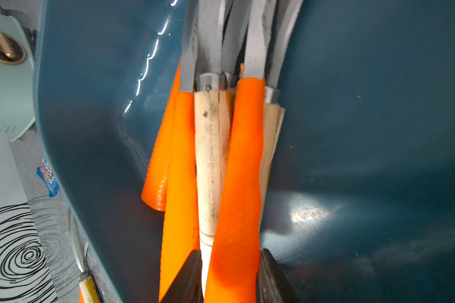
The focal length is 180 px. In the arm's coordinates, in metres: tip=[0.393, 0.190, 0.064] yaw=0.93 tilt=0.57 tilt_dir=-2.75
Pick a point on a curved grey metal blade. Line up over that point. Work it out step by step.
Curved grey metal blade: at (260, 36)
Spot straight below the gripper: (231, 259)
Offset right in the picture ≈ 0.005 m
Offset up in the picture ≈ 0.106 m
Picture right, in the arm's axes = (cos(yaw), sin(yaw)) = (cos(0.93), sin(0.93)) = (0.598, 0.802)
Picture up, in the arm's axes = (-sin(yaw), cos(yaw)) = (-0.802, 0.598)
Move = offset right * picture right + offset up * picture up = 0.005 * (0.598, 0.802) + 0.106 * (-0.802, 0.598) = (-0.082, 0.067) m
Goal = tip + move = (0.393, 0.190) + (-0.082, 0.067) = (0.311, 0.257) m
Length of the move = sqrt((-0.082)^2 + 0.067^2) = 0.106 m
Lined up before moving (within 0.02 m)? 0.106 >= 0.02, so no
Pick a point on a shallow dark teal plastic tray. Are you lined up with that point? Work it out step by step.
Shallow dark teal plastic tray: at (374, 233)
Spot straight below the gripper: (231, 259)
Offset right in the picture ≈ 0.068 m
Offset up in the picture ≈ 0.009 m
Picture right, in the arm's axes = (cos(yaw), sin(yaw)) = (cos(0.93), sin(0.93)) = (0.598, 0.802)
Picture up, in the arm's axes = (-sin(yaw), cos(yaw)) = (-0.802, 0.598)
Move = offset right * picture right + offset up * picture up = 0.068 * (0.598, 0.802) + 0.009 * (-0.802, 0.598) = (0.033, 0.060) m
Goal = tip + move = (0.393, 0.190) + (0.033, 0.060) = (0.426, 0.250) m
Length of the move = sqrt(0.033^2 + 0.060^2) = 0.068 m
Lined up (within 0.02 m)? 0.068 >= 0.02, so no
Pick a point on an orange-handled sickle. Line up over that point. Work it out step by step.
Orange-handled sickle: at (230, 296)
Spot straight below the gripper: (231, 259)
Offset right in the picture ≈ 0.007 m
Offset up in the picture ≈ -0.006 m
Picture right, in the arm's axes = (cos(yaw), sin(yaw)) = (cos(0.93), sin(0.93)) = (0.598, 0.802)
Picture up, in the arm's axes = (-sin(yaw), cos(yaw)) = (-0.802, 0.598)
Move = offset right * picture right + offset up * picture up = 0.007 * (0.598, 0.802) + (-0.006) * (-0.802, 0.598) = (0.009, 0.002) m
Goal = tip + move = (0.393, 0.190) + (0.009, 0.002) = (0.402, 0.192) m
Length of the move = sqrt(0.009^2 + 0.002^2) = 0.009 m
Lined up before moving (within 0.02 m)? 0.009 < 0.02, so yes
